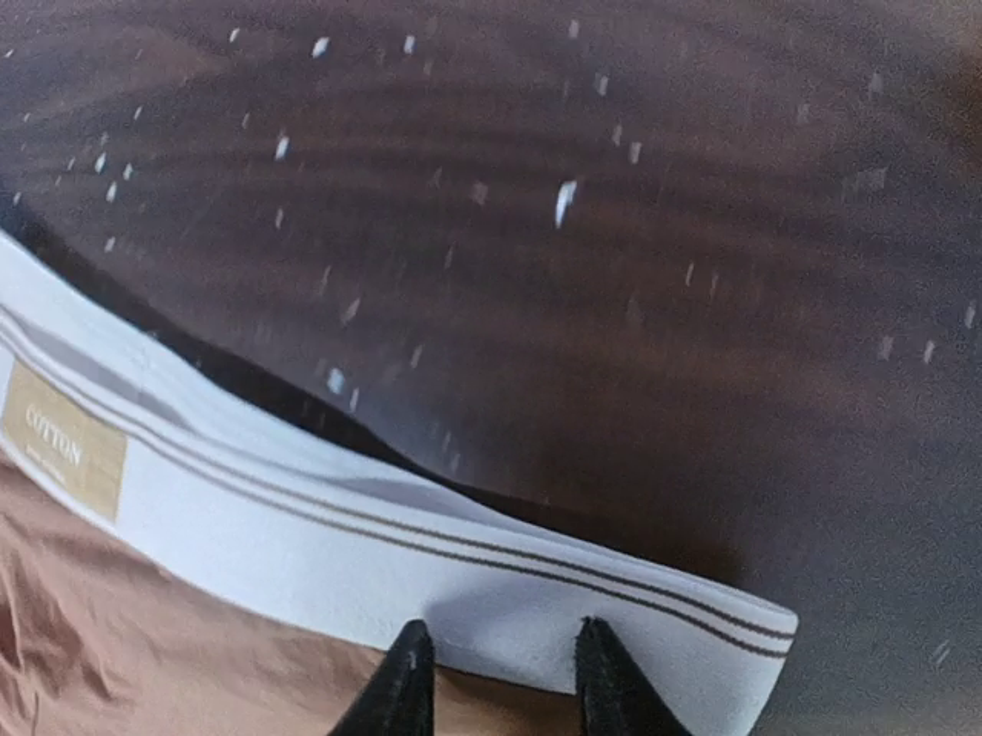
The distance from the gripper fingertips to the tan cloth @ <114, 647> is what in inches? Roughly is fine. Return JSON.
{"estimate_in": 5}

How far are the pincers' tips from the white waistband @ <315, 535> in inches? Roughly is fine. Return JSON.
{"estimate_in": 2}

